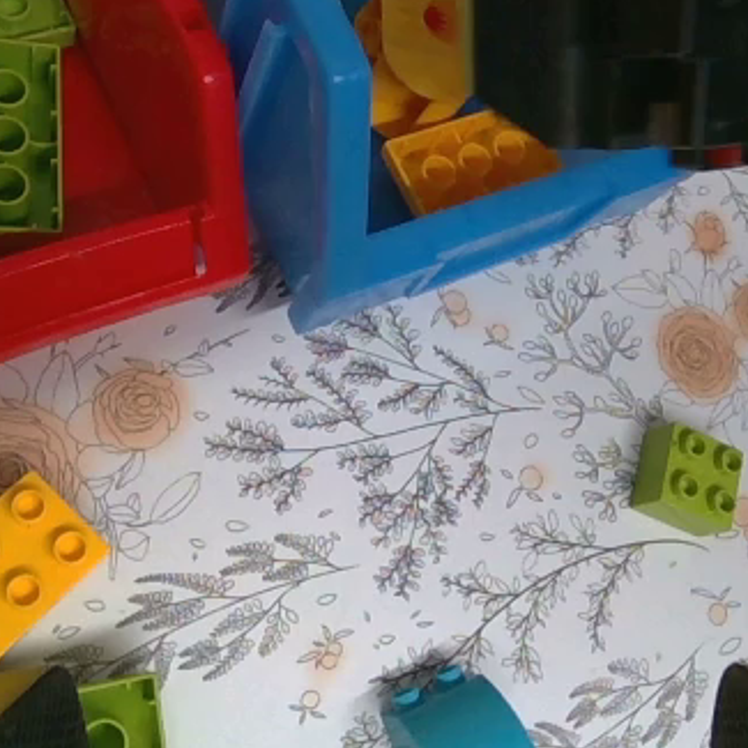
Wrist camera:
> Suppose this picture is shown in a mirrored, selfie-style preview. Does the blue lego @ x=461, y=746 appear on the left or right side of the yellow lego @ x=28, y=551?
left
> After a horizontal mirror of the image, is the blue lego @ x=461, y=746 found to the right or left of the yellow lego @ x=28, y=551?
left
